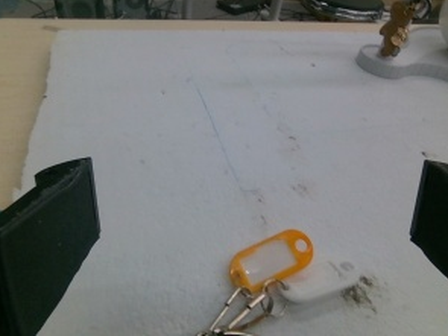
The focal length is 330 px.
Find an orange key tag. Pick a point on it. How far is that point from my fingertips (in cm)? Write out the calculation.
Where the fingertips would meet: pixel (250, 175), depth ≈ 11.4 cm
Orange key tag: pixel (278, 256), depth ≈ 17.7 cm
Forward = object depth - fingertip depth = 17.7 - 11.4 = 6.3 cm
Right of the fingertips ≈ 2.1 cm
Down from the fingertips ≈ 4.8 cm
Total distance = √(forward² + right² + down²) = √(6.3² + 2.1² + 4.8²) = 8.2 cm
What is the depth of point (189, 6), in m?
1.767
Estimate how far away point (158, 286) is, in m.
0.168
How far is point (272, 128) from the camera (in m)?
0.278
